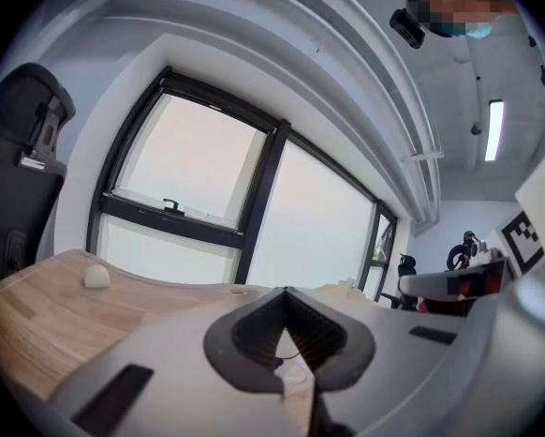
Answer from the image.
Depth to the spot at column 394, row 163, please.
1.127m

The spot at column 206, row 208 and the spot at column 363, row 174: which is further from the camera?
the spot at column 363, row 174

Depth estimate for the spot at column 202, row 212, please.
0.773m

Could you estimate how far the spot at column 266, row 142 is from the camera?
0.873m

Estimate how far from the lens the spot at column 227, row 154 is.
0.813m

